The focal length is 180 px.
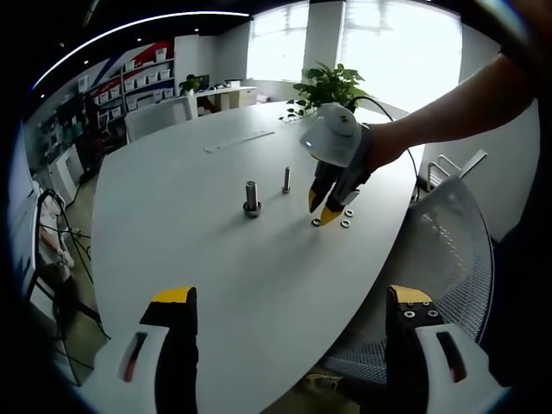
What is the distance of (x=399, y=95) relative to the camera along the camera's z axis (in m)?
1.803

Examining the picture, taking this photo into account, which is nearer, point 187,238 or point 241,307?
point 241,307

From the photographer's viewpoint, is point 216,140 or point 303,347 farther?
point 216,140

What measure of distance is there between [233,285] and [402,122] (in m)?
0.341

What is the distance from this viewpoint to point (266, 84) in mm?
3332

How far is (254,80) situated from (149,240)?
447.0 cm

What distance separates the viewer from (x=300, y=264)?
27.2 cm

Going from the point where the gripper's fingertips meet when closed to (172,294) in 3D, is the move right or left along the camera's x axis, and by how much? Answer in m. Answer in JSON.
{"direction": "left", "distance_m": 0.072}

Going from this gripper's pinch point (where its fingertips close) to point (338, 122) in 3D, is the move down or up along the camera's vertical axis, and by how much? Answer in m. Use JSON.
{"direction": "up", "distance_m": 0.156}

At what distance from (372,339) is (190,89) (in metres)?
3.839

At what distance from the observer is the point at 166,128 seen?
2.642 ft

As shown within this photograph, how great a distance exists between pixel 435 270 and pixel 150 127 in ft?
4.514

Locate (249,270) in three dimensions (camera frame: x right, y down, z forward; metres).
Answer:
(-0.054, 0.089, 0.258)

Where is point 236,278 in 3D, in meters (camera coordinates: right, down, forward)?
(-0.072, 0.099, 0.247)

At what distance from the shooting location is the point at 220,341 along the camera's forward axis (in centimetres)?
17.4

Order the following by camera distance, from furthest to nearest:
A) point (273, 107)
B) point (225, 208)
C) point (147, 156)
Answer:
point (273, 107) → point (147, 156) → point (225, 208)

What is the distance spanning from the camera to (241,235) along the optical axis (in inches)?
12.03

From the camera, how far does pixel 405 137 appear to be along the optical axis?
20.5cm

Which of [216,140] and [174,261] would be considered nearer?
[174,261]

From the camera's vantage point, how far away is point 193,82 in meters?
2.450

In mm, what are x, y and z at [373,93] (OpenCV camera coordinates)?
(1294, -1721, 2048)

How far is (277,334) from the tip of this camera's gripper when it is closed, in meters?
0.123

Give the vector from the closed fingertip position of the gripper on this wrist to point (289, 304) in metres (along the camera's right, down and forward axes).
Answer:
(0.001, 0.068, 0.107)

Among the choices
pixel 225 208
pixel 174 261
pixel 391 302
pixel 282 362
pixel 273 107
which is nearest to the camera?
pixel 391 302

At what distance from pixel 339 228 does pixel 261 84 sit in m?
4.272

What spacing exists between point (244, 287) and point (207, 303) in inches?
2.32

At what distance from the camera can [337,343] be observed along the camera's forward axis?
181 mm
